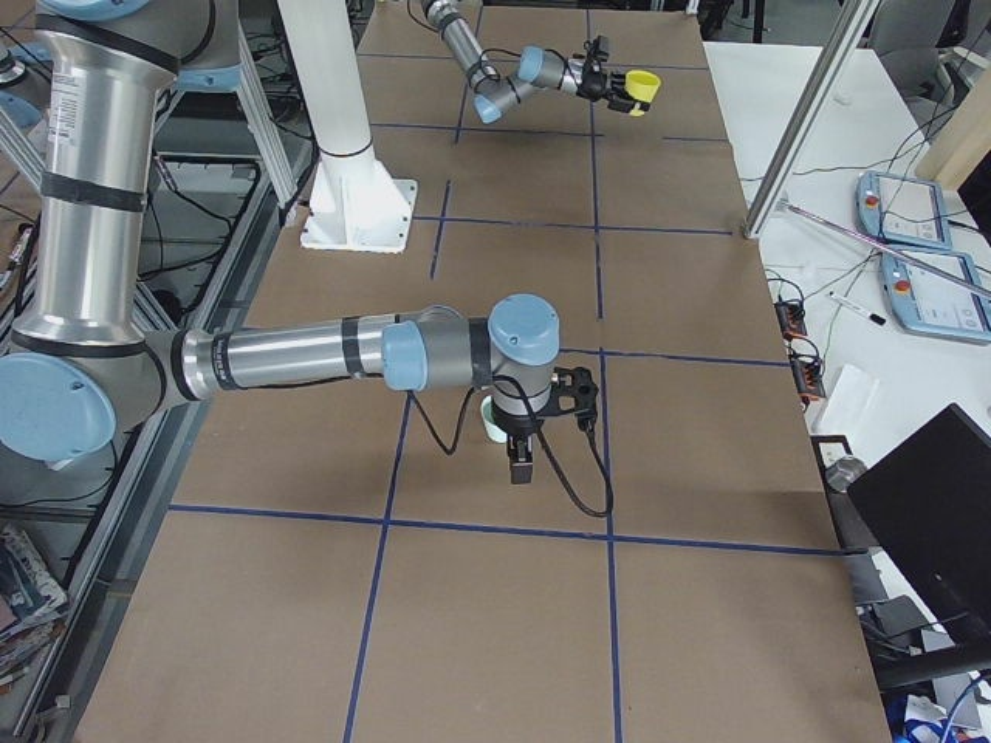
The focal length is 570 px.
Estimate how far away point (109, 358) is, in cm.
58.0
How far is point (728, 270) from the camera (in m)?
1.385
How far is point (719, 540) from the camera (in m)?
1.005
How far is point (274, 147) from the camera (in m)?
1.322
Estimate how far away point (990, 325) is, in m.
1.382
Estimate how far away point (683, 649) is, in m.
0.907
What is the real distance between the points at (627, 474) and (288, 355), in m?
0.660
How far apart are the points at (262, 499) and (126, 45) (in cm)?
76.4
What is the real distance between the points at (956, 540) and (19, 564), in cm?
213.4
